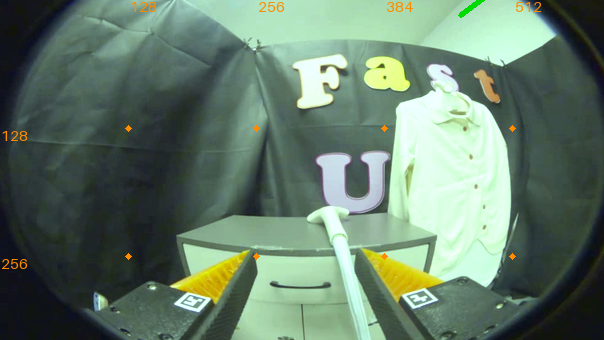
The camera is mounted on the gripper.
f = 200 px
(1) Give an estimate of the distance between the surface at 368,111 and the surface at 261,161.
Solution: approximately 0.532 m
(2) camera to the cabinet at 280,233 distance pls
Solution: approximately 0.428 m
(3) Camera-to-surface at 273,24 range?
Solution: approximately 1.734 m
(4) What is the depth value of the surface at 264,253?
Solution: approximately 0.329 m
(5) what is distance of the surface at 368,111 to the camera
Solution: approximately 0.843 m
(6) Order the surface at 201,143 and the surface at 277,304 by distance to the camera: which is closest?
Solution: the surface at 277,304
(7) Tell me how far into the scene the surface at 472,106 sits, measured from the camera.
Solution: approximately 0.461 m
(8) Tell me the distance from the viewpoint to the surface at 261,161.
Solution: approximately 0.837 m
